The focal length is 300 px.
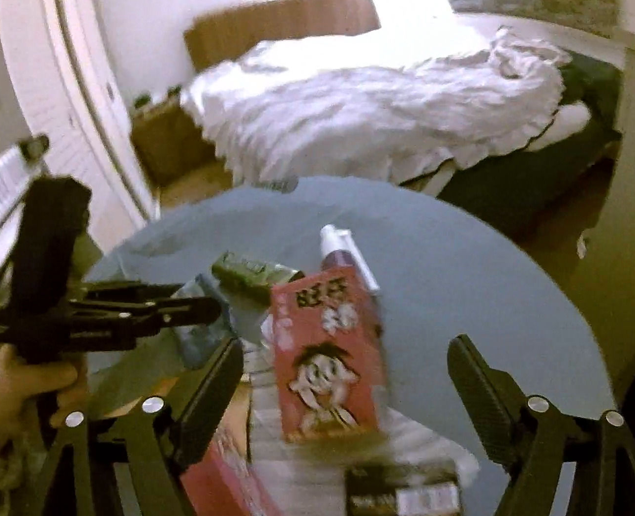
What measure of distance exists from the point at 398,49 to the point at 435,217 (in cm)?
173.4

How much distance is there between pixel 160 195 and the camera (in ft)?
5.819

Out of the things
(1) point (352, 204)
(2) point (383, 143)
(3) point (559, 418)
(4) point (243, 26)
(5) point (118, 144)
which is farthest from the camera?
(4) point (243, 26)

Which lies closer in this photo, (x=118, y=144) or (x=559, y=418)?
(x=559, y=418)

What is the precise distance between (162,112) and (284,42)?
977mm

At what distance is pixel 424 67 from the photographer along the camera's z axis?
115.3 centimetres

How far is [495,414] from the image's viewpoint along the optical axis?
6.5cm

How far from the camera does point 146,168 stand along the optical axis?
5.757 feet

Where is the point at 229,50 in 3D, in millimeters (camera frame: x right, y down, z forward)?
(-680, -1527, 1796)

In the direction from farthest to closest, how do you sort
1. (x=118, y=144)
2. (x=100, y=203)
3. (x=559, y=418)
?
(x=118, y=144), (x=100, y=203), (x=559, y=418)

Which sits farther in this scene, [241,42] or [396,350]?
[241,42]

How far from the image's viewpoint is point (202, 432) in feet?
0.241

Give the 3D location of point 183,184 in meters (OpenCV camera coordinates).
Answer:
(-0.857, -0.466, 1.769)

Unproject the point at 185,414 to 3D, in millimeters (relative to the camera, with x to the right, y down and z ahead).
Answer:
(-37, 42, 69)

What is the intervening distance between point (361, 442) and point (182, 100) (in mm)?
2084

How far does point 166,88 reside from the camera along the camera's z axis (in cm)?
182.8

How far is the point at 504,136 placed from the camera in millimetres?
594

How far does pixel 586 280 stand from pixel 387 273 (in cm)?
52.0

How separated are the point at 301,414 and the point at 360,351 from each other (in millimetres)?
44

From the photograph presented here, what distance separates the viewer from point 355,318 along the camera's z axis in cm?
15.4

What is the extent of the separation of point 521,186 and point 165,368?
0.840m

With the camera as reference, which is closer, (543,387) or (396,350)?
(543,387)

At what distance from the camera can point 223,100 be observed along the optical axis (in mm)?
1370
